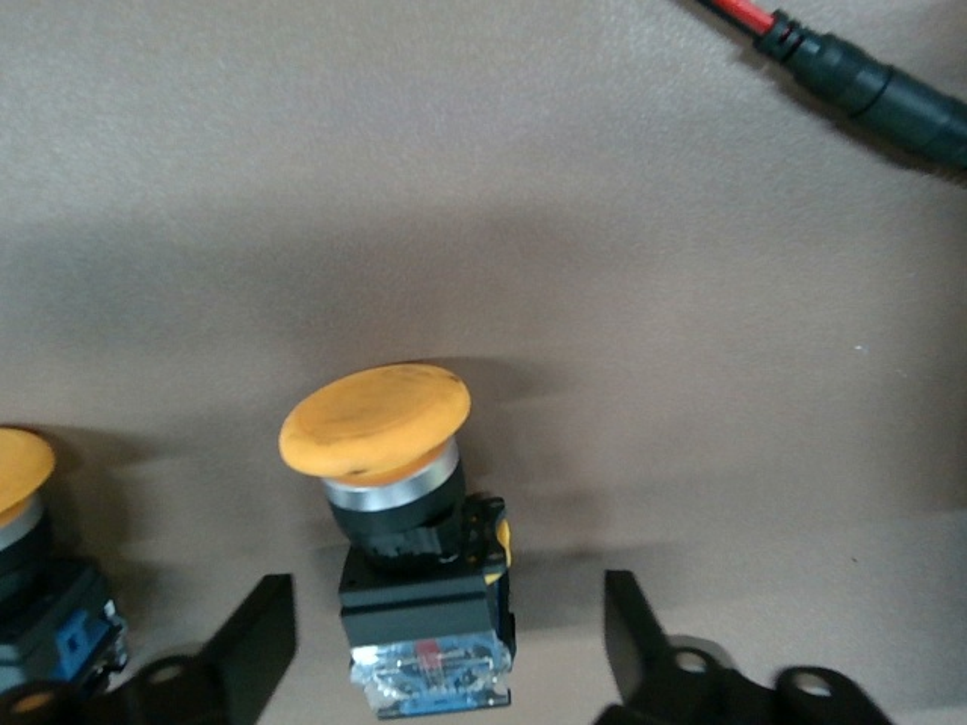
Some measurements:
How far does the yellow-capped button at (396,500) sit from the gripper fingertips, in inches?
About 2.4 inches from the yellow-capped button at (396,500).

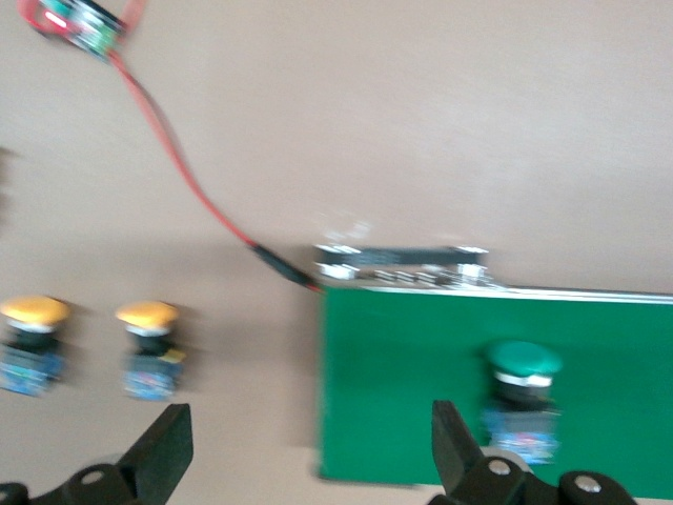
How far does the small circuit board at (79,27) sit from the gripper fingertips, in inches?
About 13.4 inches from the small circuit board at (79,27).

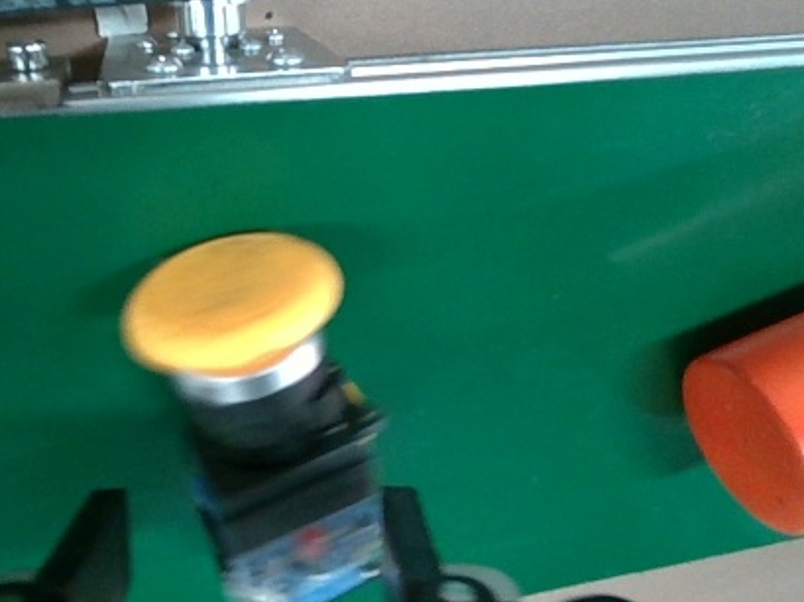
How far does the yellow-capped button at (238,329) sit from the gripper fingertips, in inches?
About 2.0 inches from the yellow-capped button at (238,329).

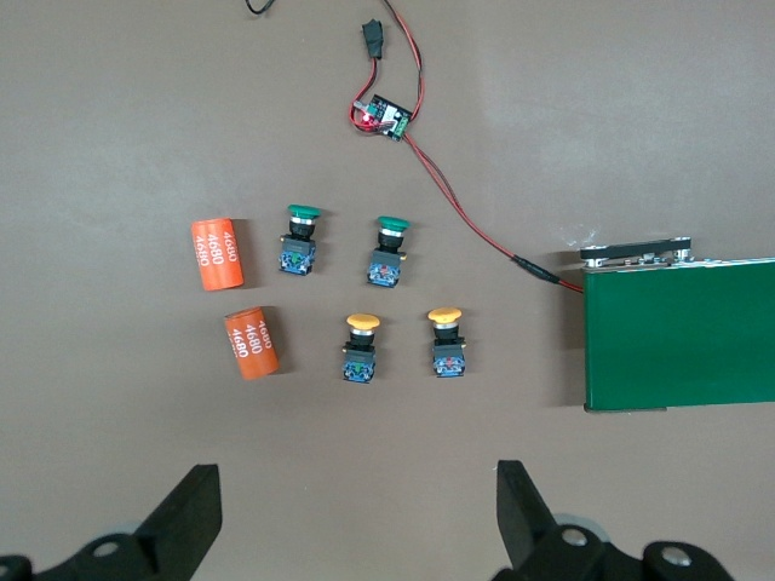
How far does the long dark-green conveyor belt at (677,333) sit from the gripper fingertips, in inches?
About 17.3 inches from the long dark-green conveyor belt at (677,333).

